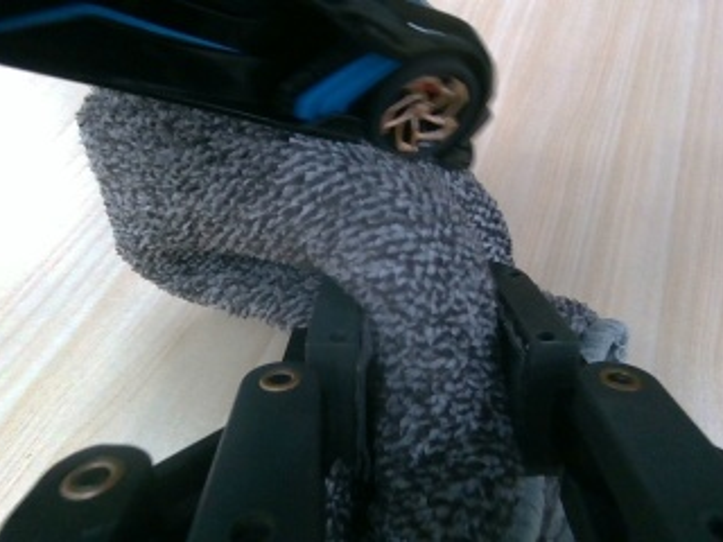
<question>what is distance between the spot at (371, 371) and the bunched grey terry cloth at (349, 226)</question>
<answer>1.0in.</answer>
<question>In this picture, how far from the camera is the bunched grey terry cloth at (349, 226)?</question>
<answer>3.3in.</answer>
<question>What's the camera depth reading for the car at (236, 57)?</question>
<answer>2.9in.</answer>
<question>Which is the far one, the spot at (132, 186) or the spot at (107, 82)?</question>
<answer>The spot at (132, 186).</answer>
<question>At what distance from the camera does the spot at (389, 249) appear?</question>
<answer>3.2in.</answer>
